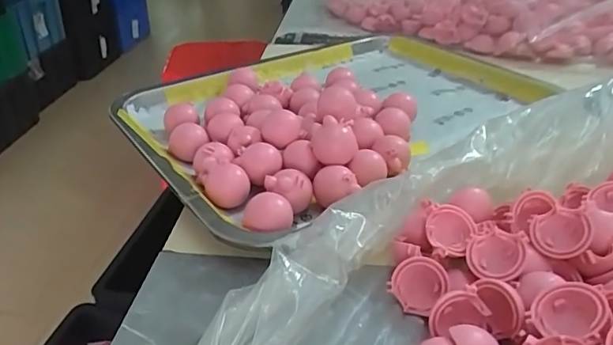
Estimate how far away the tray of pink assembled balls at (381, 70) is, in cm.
46.2
